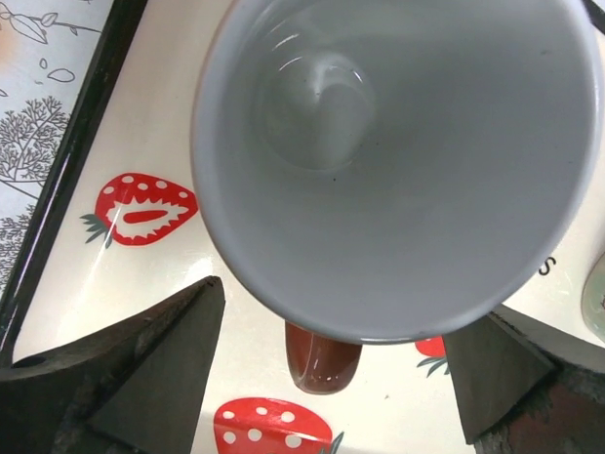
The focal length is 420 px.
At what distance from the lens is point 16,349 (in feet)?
0.57

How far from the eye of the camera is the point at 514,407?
0.08 meters

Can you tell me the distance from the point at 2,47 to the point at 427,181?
0.15m

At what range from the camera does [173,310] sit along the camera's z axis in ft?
0.36

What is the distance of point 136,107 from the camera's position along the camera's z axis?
0.16 m

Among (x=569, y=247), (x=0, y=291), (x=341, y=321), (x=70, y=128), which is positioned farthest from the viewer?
(x=569, y=247)

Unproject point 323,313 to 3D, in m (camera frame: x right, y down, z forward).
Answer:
(0.004, 0.015, 0.074)

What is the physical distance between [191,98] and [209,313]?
82 mm

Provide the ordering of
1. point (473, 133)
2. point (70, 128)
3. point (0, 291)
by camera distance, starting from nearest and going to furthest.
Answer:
point (473, 133) → point (70, 128) → point (0, 291)

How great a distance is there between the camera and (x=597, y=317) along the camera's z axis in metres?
0.22

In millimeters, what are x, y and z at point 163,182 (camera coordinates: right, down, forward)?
(-55, -18, 172)

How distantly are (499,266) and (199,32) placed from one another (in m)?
0.13

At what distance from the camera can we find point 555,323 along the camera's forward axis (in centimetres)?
23.4

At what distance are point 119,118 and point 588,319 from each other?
0.26 metres

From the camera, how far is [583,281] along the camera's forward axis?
228 mm

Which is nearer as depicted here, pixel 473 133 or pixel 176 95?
pixel 473 133

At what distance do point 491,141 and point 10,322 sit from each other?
0.593 feet

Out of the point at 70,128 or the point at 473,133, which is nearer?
the point at 473,133

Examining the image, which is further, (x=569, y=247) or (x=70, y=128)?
(x=569, y=247)

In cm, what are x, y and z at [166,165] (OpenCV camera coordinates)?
(-5.3, -2.4, 17.1)

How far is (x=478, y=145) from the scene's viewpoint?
3.69 inches

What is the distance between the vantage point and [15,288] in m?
0.17

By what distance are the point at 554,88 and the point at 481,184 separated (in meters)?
0.02
